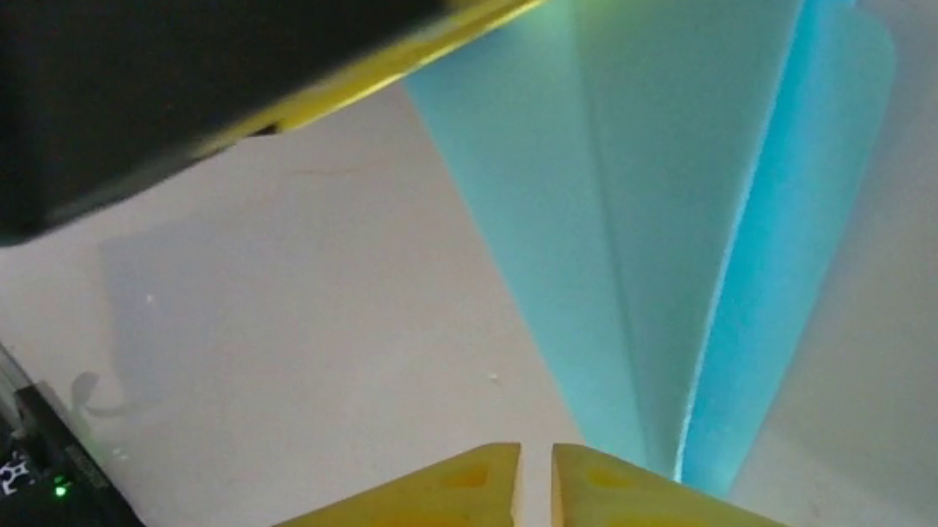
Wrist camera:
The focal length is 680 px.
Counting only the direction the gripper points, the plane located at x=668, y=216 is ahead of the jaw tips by 2.2 cm.
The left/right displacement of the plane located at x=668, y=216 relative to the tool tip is 1.9 cm right.
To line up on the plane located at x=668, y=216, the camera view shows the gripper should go up.
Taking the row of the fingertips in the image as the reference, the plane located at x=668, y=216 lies above it.
